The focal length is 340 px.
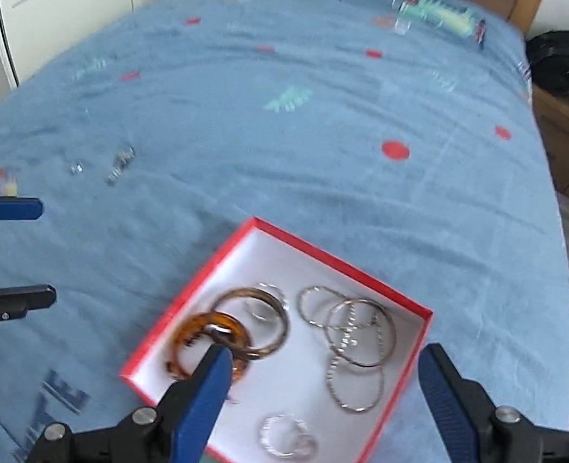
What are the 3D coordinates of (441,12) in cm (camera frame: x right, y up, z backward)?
(55.6, 85.4, -96.4)

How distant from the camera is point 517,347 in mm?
287

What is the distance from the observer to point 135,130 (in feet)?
1.581

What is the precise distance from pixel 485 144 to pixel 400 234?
0.331 metres

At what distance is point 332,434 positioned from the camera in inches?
9.64

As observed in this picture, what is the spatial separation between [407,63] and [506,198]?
45.1cm

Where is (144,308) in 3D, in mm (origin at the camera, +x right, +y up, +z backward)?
(-142, -74, -309)

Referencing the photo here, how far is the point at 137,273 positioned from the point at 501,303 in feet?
1.353

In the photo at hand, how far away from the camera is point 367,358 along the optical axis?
0.287 m

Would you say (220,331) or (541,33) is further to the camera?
(541,33)

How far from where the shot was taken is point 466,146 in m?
0.514

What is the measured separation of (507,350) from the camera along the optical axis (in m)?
0.285

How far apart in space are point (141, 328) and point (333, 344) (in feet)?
0.615

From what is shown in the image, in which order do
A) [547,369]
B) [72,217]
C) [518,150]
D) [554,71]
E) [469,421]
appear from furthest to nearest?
[554,71], [518,150], [72,217], [547,369], [469,421]

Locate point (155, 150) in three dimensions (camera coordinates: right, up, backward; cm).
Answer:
(-18.8, 11.8, -45.0)

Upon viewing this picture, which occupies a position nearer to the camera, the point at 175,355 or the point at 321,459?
the point at 321,459

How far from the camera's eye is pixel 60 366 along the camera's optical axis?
27.0cm

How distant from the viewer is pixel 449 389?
78 mm

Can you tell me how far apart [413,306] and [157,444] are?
0.874ft

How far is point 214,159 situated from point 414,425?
1.291 feet

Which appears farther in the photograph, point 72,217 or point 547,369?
point 72,217

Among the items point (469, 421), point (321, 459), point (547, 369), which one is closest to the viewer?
point (469, 421)

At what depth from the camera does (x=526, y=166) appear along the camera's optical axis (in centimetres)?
51.6
